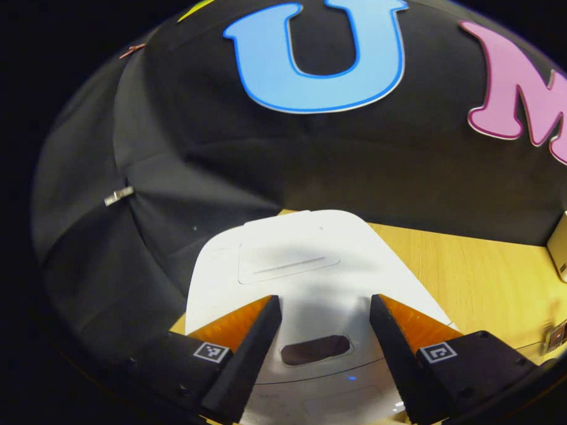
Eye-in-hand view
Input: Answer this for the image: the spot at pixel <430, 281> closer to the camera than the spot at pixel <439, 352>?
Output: no
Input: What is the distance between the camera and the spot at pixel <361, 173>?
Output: about 0.372 m
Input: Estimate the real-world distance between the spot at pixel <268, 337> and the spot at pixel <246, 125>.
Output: about 0.419 m
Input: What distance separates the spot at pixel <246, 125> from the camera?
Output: about 0.387 m
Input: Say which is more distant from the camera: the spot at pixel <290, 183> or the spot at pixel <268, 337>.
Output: the spot at pixel <290, 183>
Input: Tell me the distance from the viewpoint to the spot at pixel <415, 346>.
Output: about 0.062 m
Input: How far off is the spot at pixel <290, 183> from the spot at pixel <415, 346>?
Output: about 0.459 m
